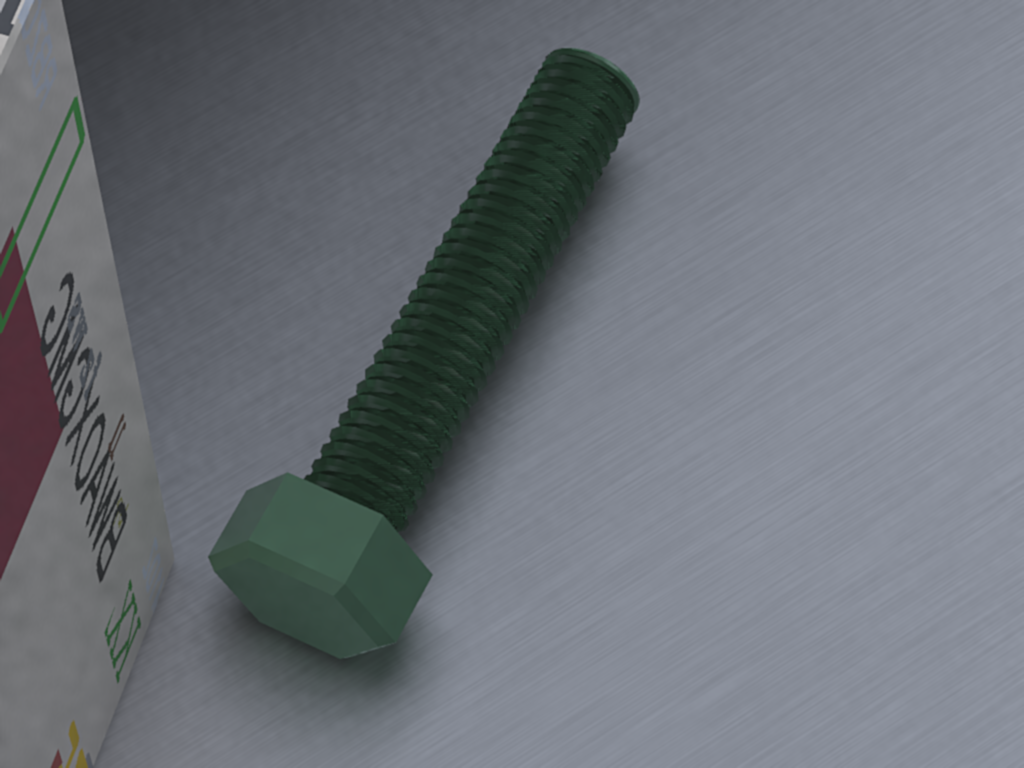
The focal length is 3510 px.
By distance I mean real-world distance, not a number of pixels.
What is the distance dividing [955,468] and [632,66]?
10.1 centimetres

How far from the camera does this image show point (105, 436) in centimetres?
54.2

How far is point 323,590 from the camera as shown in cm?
58.1

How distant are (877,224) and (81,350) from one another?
0.187 metres

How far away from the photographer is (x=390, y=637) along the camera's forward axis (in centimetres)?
59.0

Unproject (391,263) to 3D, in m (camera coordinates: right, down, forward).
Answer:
(-0.022, -0.022, 0.642)

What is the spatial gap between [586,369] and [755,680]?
6.7 centimetres

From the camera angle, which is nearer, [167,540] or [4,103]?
[4,103]

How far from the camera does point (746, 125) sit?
0.656m

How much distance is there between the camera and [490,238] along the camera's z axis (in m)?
0.617

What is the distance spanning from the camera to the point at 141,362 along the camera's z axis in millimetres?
633

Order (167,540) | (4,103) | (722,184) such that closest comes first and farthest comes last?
1. (4,103)
2. (167,540)
3. (722,184)

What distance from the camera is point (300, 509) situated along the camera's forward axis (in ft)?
1.920

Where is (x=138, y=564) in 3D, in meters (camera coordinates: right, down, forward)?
(-0.063, 0.030, 0.588)

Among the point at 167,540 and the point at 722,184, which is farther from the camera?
the point at 722,184

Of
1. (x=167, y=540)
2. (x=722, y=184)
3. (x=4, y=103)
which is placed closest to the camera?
(x=4, y=103)

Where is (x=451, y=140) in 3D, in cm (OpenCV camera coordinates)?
(-1.1, -4.5, 65.4)

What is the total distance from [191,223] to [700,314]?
0.095 m

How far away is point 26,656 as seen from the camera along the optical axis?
0.532 m

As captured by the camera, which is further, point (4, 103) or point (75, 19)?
point (75, 19)

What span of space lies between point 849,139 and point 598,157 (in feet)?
0.170

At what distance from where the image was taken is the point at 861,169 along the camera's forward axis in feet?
2.137

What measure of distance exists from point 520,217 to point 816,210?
2.41 inches
